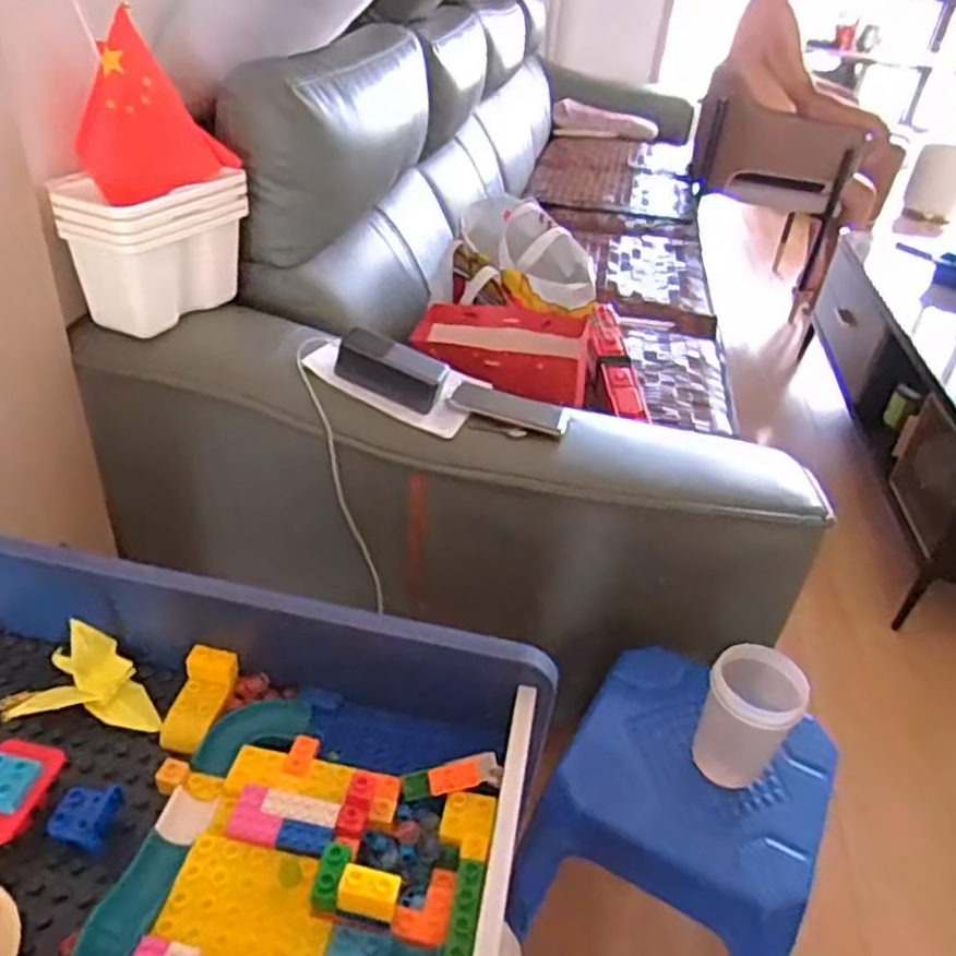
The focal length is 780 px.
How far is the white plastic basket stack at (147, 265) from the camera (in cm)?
95.4
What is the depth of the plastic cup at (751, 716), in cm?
78.8
